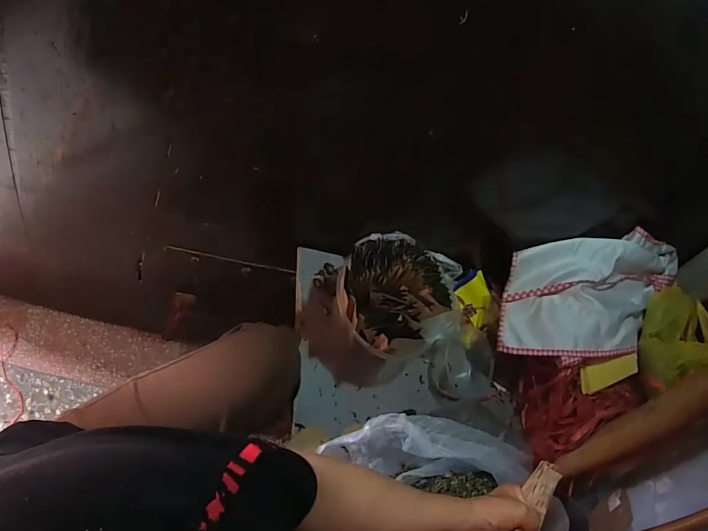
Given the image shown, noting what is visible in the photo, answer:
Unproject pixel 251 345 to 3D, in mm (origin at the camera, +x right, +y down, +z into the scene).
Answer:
(-119, 95, 492)

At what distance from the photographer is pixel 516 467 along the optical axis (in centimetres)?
52.6

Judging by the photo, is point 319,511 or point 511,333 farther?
point 511,333

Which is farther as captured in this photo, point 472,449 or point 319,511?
point 472,449

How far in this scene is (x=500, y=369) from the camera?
73.0cm

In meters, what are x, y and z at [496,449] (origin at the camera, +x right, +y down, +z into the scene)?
(0.209, 0.249, 0.529)

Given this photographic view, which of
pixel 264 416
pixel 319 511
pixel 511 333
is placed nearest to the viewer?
pixel 319 511

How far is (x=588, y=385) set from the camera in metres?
0.639

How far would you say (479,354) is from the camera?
720 millimetres

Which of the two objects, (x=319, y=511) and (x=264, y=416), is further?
(x=264, y=416)

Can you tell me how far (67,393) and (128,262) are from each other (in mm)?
401

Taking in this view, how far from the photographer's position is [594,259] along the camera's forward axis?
679 mm

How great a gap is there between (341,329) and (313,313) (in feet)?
0.158

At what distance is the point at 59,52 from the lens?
0.302 meters

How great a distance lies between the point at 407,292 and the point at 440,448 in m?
0.203

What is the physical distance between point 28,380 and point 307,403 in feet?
2.346

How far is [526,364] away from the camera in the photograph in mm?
694

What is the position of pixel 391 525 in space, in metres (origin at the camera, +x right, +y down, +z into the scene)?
(0.049, 0.233, 0.338)

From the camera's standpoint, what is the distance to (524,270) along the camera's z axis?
699 millimetres

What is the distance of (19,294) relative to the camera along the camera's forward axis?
0.793 meters

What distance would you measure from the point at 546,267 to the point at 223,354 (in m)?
0.544

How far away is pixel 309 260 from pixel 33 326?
73.6 centimetres

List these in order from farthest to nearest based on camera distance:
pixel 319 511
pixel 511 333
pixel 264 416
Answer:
1. pixel 511 333
2. pixel 264 416
3. pixel 319 511
